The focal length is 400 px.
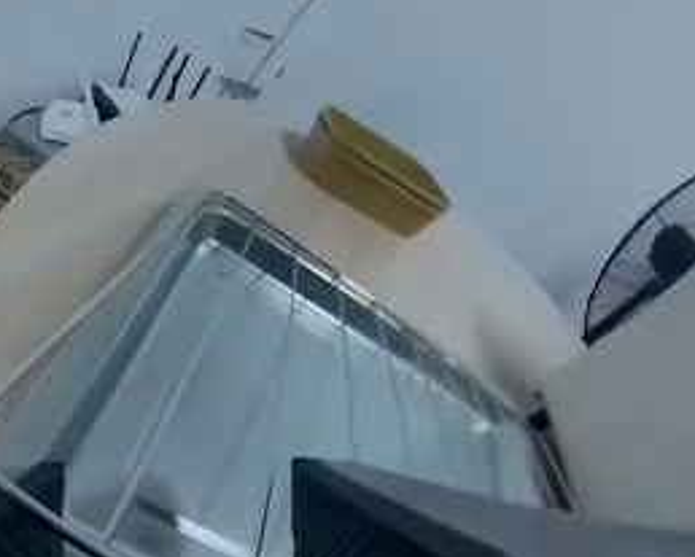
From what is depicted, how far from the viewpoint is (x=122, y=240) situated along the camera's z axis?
19.1 cm

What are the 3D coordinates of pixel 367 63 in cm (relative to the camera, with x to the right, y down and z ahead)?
(11.4, -79.5, 147.0)

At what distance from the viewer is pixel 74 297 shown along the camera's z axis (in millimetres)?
149

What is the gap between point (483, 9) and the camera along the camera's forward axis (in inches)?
53.38

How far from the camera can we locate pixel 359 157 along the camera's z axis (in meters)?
0.400

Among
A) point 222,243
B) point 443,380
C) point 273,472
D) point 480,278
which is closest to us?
point 273,472

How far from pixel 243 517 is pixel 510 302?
20.84 inches

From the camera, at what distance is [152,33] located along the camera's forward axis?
0.965 m

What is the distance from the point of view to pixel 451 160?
1.575 meters

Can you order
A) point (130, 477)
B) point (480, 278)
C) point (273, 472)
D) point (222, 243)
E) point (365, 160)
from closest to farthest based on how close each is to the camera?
1. point (130, 477)
2. point (273, 472)
3. point (222, 243)
4. point (365, 160)
5. point (480, 278)

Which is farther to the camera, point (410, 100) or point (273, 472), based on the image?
point (410, 100)

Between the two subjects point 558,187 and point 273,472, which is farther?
point 558,187

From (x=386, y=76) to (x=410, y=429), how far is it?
5.012 feet

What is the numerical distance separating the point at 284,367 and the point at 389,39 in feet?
5.136

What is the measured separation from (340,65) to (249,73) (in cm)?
35.7

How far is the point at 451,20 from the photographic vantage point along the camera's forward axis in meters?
1.383

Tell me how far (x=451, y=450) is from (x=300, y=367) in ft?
0.310

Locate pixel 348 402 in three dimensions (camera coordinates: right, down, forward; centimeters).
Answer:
(0.2, 5.4, 18.1)

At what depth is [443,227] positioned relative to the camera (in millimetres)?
610

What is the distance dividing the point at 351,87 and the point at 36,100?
111.9cm

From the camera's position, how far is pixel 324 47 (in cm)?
145.4

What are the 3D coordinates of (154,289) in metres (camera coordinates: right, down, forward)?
(-0.072, 0.004, 0.142)

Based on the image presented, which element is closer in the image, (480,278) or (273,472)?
(273,472)
